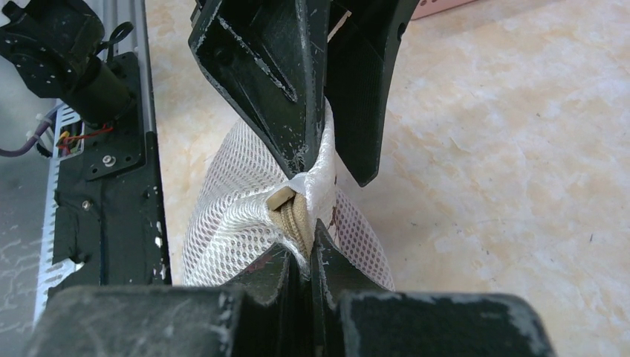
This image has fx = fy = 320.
Query: How far away does the surface at (36, 69) sit from the point where this was shot (m)? A rough figure will do.
Result: 0.30m
Query: Compute the depth of the surface at (23, 239) in camera coordinates. (Unit: m) A rough figure will do.
Result: 0.34m
Query: Between the surface at (426, 169) and the surface at (39, 134), what's closest to the camera?
Result: the surface at (426, 169)
Query: As seen in the photo, which lies farther from the camera: the surface at (615, 153) or the surface at (258, 228)?
Result: the surface at (615, 153)
Query: Please tell me the depth of the surface at (587, 31) as seen from the camera. (Unit: m) A rough figure will do.
Result: 0.36m
Query: What's the distance between the surface at (36, 69) and the surface at (39, 134) (m)? A rough figure will do.
Result: 0.15m
